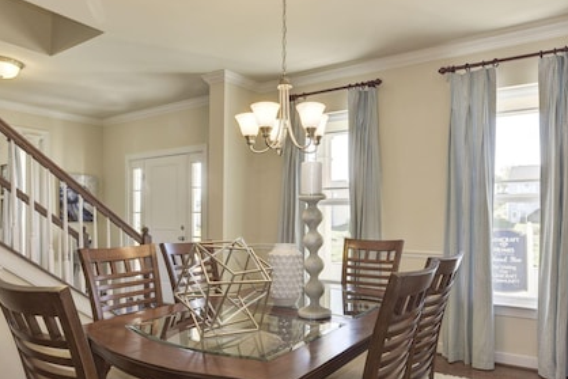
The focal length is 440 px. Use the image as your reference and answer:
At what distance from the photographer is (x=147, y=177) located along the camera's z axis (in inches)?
245

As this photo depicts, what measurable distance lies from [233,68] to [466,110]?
2.22m

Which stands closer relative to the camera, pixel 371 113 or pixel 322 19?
pixel 322 19

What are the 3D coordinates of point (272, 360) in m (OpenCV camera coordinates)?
(-0.04, 0.54, 1.36)

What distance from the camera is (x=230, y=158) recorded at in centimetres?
459

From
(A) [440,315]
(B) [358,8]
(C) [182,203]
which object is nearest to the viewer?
(A) [440,315]

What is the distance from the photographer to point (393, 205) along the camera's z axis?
3966mm

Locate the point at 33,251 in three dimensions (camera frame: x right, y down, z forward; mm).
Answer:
(-1719, 436, 3083)

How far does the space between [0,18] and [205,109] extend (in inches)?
91.8

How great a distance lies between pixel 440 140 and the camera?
3.76 m

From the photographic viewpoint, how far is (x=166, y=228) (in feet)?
19.6

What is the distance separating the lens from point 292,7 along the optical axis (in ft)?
10.3

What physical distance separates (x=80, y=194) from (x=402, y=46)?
2847mm

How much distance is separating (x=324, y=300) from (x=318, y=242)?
1.37ft

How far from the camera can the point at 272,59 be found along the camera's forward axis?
4140 mm

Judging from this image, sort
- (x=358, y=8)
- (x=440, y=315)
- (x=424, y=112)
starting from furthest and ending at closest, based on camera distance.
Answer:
(x=424, y=112) > (x=358, y=8) > (x=440, y=315)

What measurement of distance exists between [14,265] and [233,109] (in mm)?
2514

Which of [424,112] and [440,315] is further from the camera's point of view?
[424,112]

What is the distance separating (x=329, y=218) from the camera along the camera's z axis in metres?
4.47

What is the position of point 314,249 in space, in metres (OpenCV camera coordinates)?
(0.14, 0.28, 2.01)

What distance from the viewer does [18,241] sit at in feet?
9.83

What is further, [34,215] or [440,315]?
[34,215]

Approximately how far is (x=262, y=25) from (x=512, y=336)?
3106mm
